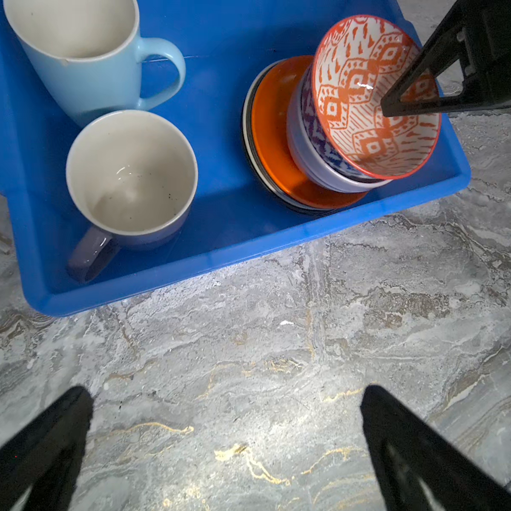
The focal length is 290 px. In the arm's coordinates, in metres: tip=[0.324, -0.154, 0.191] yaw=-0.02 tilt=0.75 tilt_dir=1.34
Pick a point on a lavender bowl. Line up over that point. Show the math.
Lavender bowl: pixel (313, 168)
Going straight down, the gripper lands at: (187, 353)
Offset right in the image ≈ 0.096 m
Offset up in the image ≈ 0.143 m
Image right, in the arm's axes = (cos(yaw), sin(yaw)) = (cos(-0.02), sin(-0.02)) = (1.000, -0.020)
Image up, in the arm's axes = (-sin(yaw), cos(yaw)) = (0.020, 1.000)
Move = offset right × image right + offset up × image up = 0.096 × (1.000, -0.020) + 0.143 × (0.020, 1.000) = (0.099, 0.141) m
Target = tip + move = (0.324, -0.154) + (0.099, 0.141) = (0.423, -0.013) m
Length of the move = √(0.099² + 0.141²) = 0.172 m
Already lined up (within 0.02 m)? 0.172 ≥ 0.02, so no
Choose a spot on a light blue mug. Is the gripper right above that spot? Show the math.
Light blue mug: pixel (73, 75)
Going straight down, the gripper lands at: (187, 353)
Offset right in the image ≈ -0.089 m
Offset up in the image ≈ 0.175 m
Image right, in the arm's axes = (cos(yaw), sin(yaw)) = (cos(-0.02), sin(-0.02)) = (1.000, -0.020)
Image up, in the arm's axes = (-sin(yaw), cos(yaw)) = (0.020, 1.000)
Move = offset right × image right + offset up × image up = -0.089 × (1.000, -0.020) + 0.175 × (0.020, 1.000) = (-0.085, 0.177) m
Target = tip + move = (0.324, -0.154) + (-0.085, 0.177) = (0.239, 0.023) m
Length of the move = √((-0.085)² + 0.177²) = 0.196 m
Lined up (within 0.02 m)? 0.196 ≥ 0.02, so no
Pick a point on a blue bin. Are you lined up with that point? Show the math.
Blue bin: pixel (222, 260)
Going straight down, the gripper lands at: (187, 353)
Offset right in the image ≈ 0.015 m
Offset up in the image ≈ 0.062 m
Image right, in the arm's axes = (cos(yaw), sin(yaw)) = (cos(-0.02), sin(-0.02)) = (1.000, -0.020)
Image up, in the arm's axes = (-sin(yaw), cos(yaw)) = (0.020, 1.000)
Move = offset right × image right + offset up × image up = 0.015 × (1.000, -0.020) + 0.062 × (0.020, 1.000) = (0.016, 0.062) m
Target = tip + move = (0.324, -0.154) + (0.016, 0.062) = (0.340, -0.092) m
Length of the move = √(0.016² + 0.062²) = 0.064 m
Lined up (within 0.02 m)? 0.064 ≥ 0.02, so no
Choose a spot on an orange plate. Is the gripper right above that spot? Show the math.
Orange plate: pixel (272, 132)
Going straight down, the gripper lands at: (187, 353)
Offset right in the image ≈ 0.072 m
Offset up in the image ≈ 0.191 m
Image right, in the arm's axes = (cos(yaw), sin(yaw)) = (cos(-0.02), sin(-0.02)) = (1.000, -0.020)
Image up, in the arm's axes = (-sin(yaw), cos(yaw)) = (0.020, 1.000)
Move = offset right × image right + offset up × image up = 0.072 × (1.000, -0.020) + 0.191 × (0.020, 1.000) = (0.076, 0.190) m
Target = tip + move = (0.324, -0.154) + (0.076, 0.190) = (0.400, 0.036) m
Length of the move = √(0.076² + 0.190²) = 0.205 m
Lined up (within 0.02 m)? 0.205 ≥ 0.02, so no
